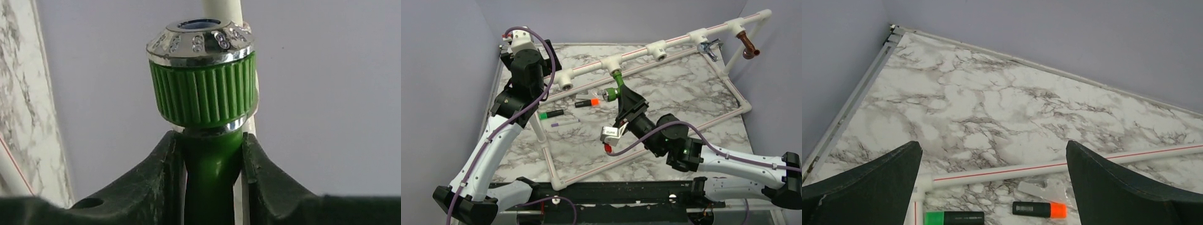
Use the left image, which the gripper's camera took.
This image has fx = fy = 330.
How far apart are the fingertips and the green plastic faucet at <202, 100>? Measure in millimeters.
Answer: 48 mm.
